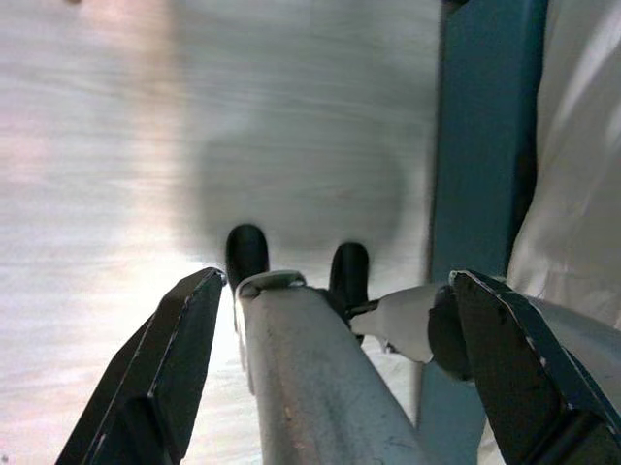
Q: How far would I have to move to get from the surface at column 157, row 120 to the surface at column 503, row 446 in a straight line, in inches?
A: I get 24.5 inches.
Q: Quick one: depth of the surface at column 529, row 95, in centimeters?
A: Roughly 52.5 centimeters from the viewpoint.
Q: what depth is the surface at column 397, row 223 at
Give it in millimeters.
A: Roughly 733 millimeters from the viewpoint.
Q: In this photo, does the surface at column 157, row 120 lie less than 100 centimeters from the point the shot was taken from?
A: yes
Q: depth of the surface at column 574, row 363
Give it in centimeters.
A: It's roughly 7.4 centimeters from the lens.
